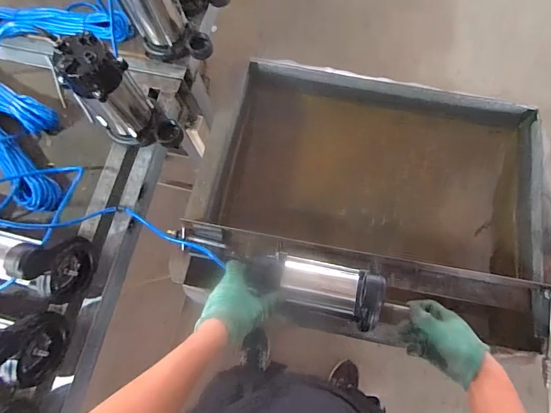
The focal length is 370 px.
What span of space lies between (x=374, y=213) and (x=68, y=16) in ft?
2.924

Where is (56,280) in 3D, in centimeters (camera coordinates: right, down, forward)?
(-39.8, 13.5, 70.4)

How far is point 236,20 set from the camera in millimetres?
1940

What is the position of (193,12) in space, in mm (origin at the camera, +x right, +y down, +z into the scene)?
(-203, -486, 937)

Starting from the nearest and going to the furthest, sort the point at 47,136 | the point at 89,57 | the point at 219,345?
the point at 219,345, the point at 89,57, the point at 47,136

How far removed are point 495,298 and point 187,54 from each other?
2.741 feet

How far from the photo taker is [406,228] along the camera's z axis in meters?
0.956

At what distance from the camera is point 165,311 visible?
1576 millimetres

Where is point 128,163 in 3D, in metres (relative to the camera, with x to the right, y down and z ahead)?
(-0.320, -0.094, 0.834)

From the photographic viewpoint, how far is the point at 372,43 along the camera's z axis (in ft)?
6.659

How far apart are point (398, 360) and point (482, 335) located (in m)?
0.637

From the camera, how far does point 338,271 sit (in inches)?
25.28

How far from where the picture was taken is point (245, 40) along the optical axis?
1.983 metres

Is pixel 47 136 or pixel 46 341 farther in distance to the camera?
pixel 47 136

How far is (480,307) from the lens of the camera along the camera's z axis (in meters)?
0.869

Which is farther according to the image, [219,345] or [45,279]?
[45,279]

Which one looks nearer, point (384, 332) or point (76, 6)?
point (384, 332)

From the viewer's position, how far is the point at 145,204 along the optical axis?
2.698 feet

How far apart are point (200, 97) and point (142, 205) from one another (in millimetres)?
378

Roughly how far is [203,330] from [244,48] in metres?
1.792

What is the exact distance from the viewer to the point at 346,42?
2.018 m

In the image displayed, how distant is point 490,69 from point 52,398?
81.46 inches

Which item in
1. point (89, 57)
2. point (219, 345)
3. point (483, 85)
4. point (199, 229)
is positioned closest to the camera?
point (219, 345)
